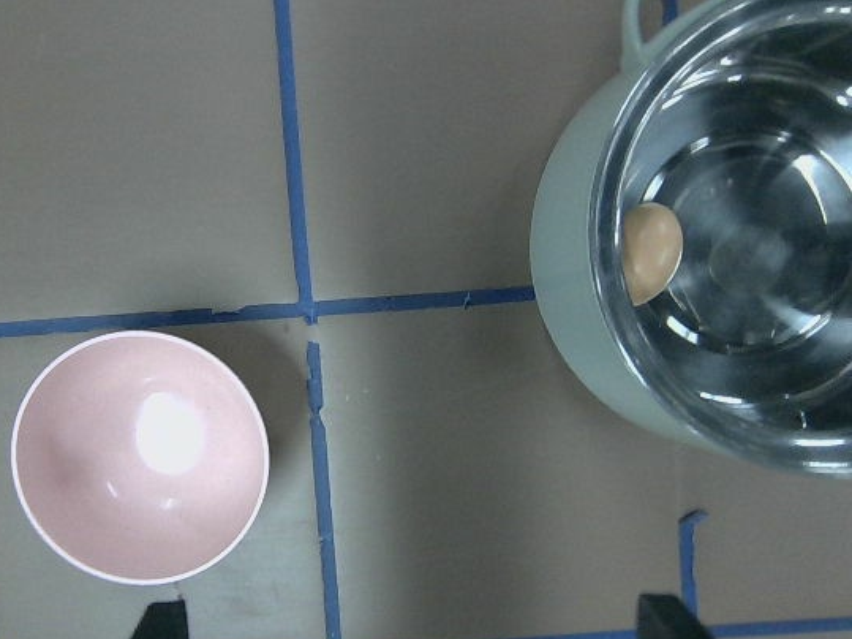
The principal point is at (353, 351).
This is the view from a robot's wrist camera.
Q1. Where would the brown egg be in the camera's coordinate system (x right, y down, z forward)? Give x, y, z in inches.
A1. 6.9, -2.7, 16.7

